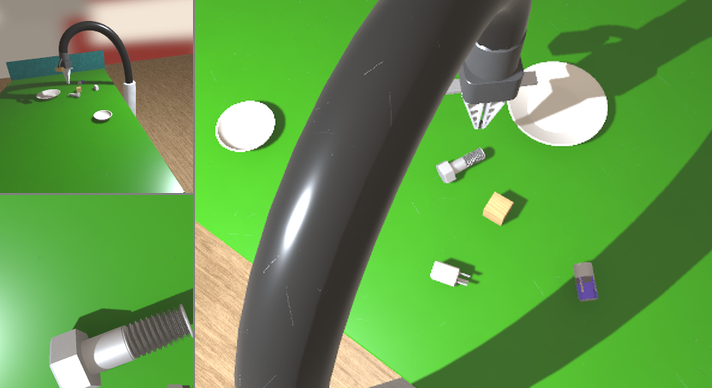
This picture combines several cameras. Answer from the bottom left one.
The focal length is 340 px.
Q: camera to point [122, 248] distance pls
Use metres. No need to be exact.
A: Close to 0.19 metres.
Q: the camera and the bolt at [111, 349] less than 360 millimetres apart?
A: yes
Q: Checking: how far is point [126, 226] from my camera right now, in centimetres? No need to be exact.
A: I'd say 19 centimetres.
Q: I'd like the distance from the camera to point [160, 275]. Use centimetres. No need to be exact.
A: Depth: 19 centimetres.
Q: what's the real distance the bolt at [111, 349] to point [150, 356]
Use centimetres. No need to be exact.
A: They're about 4 centimetres apart.
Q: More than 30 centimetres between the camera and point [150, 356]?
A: no
